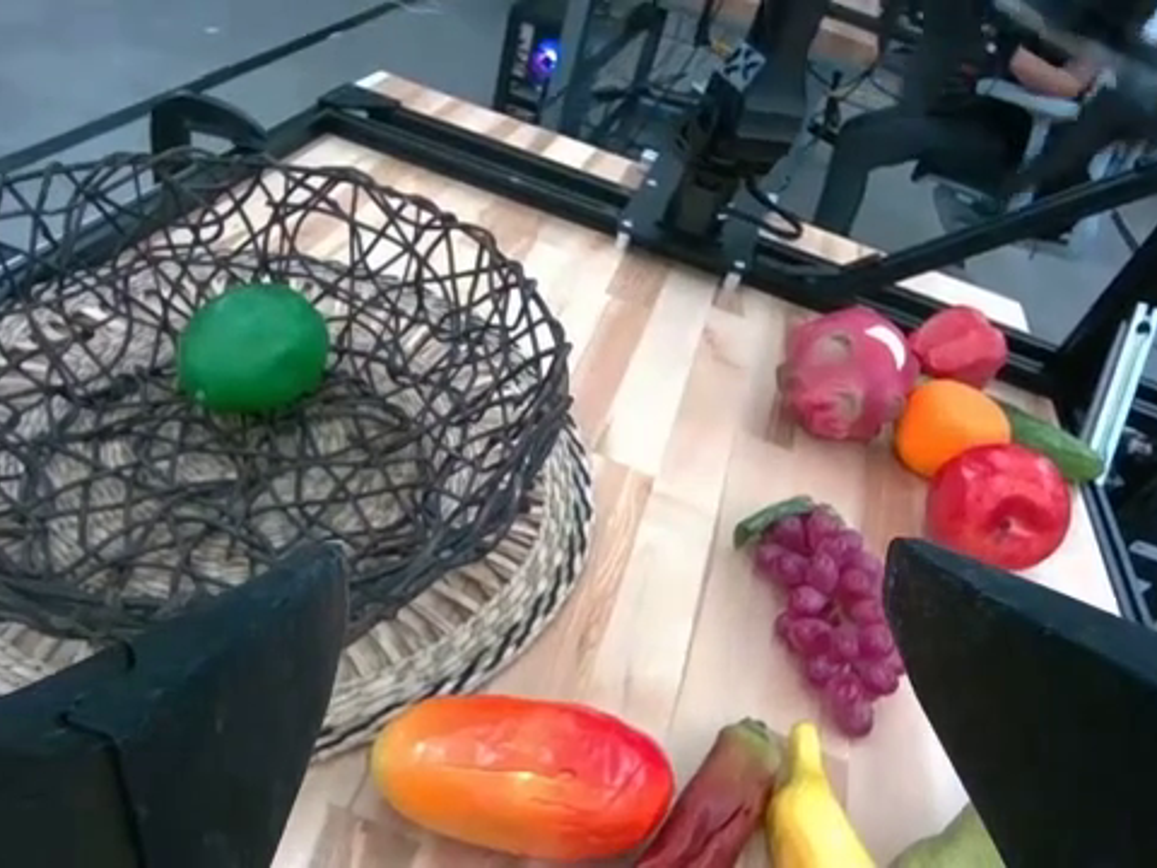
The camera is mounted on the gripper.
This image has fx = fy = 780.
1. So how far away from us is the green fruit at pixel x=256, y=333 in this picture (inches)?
16.2 in
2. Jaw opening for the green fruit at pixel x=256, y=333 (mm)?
77 mm
